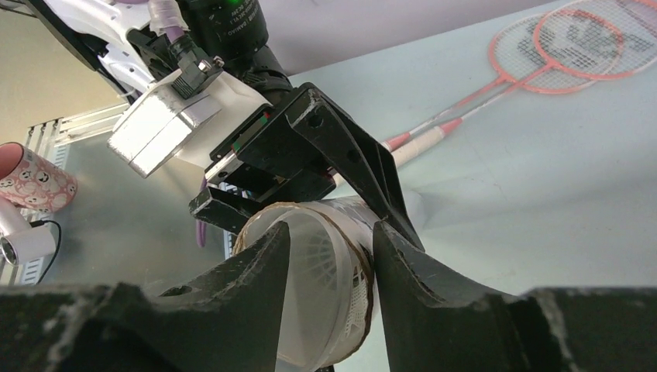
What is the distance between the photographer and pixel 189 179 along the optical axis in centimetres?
62.3

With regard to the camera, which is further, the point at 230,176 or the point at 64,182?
the point at 64,182

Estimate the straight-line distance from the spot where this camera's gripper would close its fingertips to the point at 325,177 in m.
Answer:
0.097

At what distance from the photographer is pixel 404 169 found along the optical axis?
0.559m

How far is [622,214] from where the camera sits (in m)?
0.467

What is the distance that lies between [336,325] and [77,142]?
82.9 centimetres

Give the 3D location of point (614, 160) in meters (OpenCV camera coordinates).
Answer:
(0.434, -0.039, 0.506)

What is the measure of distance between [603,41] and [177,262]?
0.851m

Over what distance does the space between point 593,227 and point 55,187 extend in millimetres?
884

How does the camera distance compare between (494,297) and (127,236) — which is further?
(127,236)

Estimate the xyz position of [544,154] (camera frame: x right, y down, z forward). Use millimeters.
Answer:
(341, -51, 530)

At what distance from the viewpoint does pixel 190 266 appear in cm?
53.4

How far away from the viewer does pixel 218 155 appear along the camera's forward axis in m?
0.199

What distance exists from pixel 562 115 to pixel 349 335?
0.602 m

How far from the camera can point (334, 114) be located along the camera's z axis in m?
0.176

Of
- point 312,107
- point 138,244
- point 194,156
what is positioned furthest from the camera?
point 138,244

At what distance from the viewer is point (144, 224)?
590 mm

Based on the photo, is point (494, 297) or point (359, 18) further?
point (359, 18)

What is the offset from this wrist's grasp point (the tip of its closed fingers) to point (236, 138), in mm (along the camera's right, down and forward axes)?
(-54, -46, 44)

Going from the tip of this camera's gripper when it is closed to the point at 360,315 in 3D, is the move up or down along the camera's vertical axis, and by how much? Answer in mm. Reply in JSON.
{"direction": "down", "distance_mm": 32}

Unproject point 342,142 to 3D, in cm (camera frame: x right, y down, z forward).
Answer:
(0.6, -2.4, 18.6)

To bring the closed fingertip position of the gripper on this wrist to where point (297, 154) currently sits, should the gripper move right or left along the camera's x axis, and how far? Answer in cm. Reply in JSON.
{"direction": "left", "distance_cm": 2.0}

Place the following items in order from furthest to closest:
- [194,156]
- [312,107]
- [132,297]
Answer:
[194,156]
[312,107]
[132,297]

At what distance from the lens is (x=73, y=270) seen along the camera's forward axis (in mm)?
567

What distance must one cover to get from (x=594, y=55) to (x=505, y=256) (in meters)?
0.429

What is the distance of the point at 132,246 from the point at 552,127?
740 mm

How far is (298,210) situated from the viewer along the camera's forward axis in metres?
0.138
